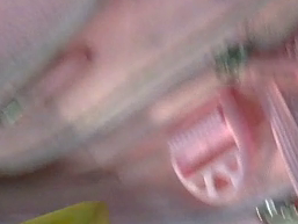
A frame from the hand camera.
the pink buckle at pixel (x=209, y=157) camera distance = 17 centimetres
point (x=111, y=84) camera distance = 18 centimetres
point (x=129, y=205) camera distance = 19 centimetres
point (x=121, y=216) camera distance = 19 centimetres
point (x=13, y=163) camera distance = 21 centimetres
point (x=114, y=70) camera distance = 17 centimetres
